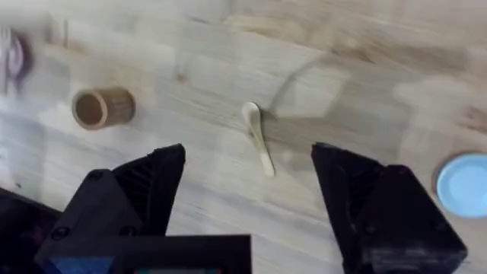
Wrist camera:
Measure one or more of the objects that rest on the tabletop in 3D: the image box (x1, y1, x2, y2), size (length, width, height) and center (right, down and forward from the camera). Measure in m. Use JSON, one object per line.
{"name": "bamboo cup", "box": [72, 88, 135, 130], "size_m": [0.064, 0.054, 0.057], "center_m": [-0.201, -0.043, 0.410]}

